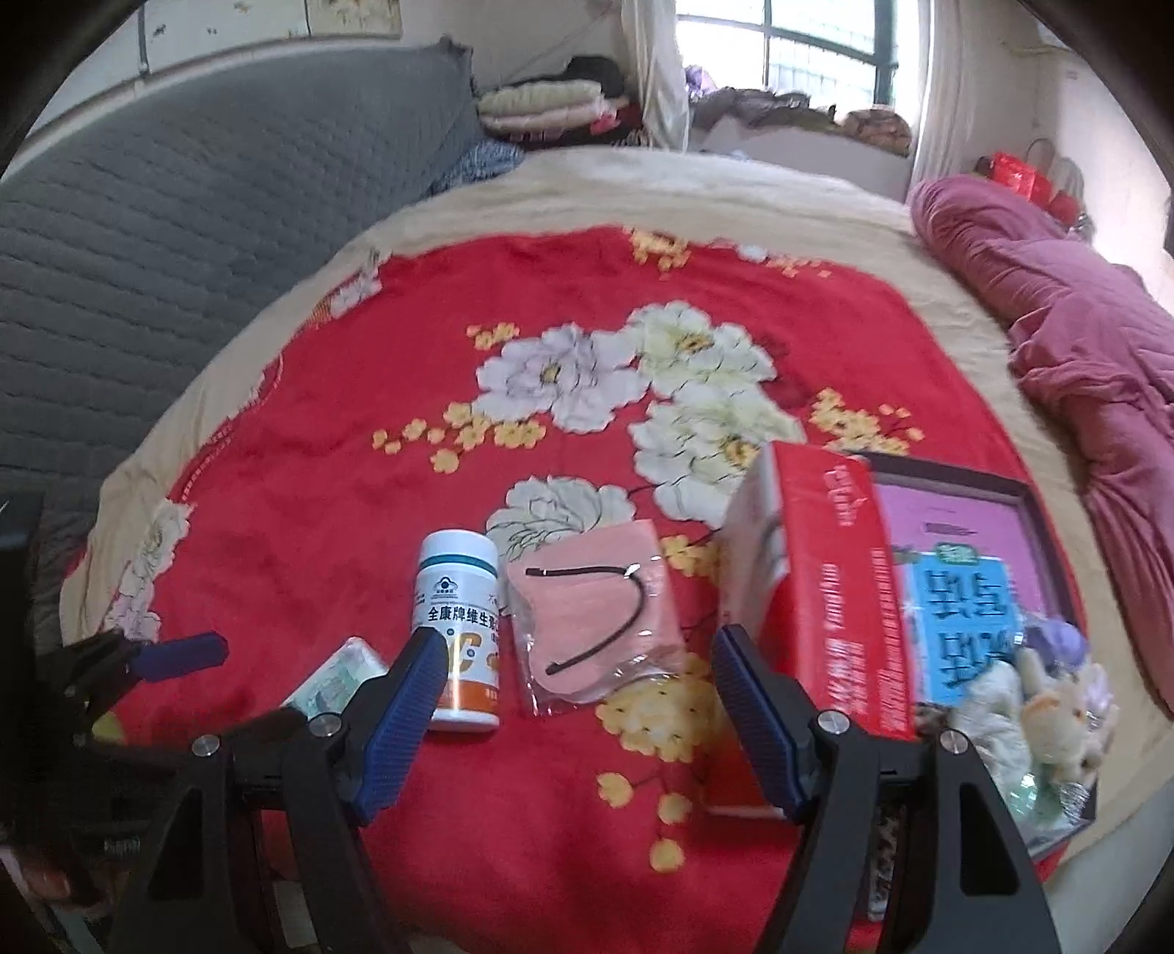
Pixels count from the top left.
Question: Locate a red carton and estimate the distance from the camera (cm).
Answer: (x=830, y=588), 16.7 cm

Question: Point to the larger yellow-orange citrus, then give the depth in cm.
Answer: No larger yellow-orange citrus visible

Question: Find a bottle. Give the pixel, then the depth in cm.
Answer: (x=459, y=632), 21.5 cm

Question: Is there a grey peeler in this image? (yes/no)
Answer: No

